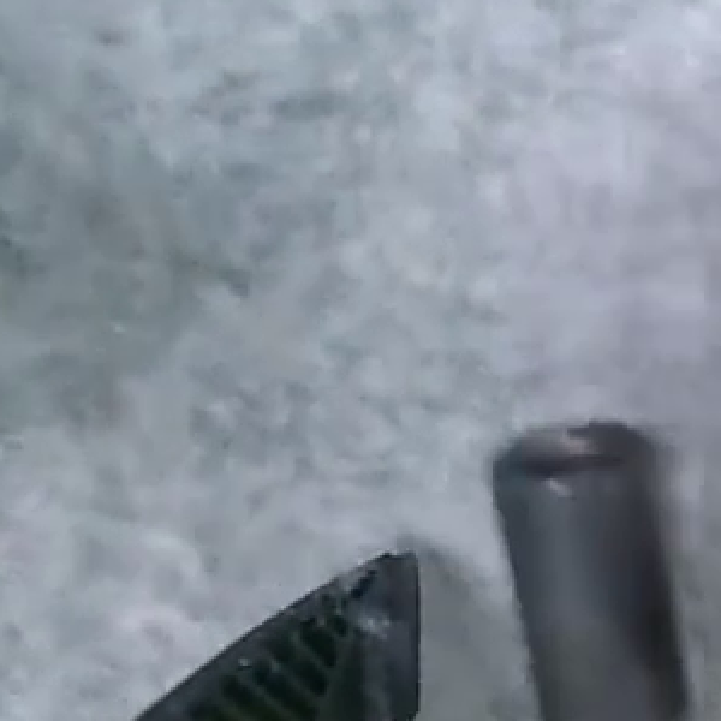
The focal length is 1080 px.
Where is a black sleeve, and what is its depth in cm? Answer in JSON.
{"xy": [580, 580], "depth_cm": 12.2}
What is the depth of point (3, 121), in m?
0.106
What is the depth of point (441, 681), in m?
0.134
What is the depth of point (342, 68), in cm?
11.1
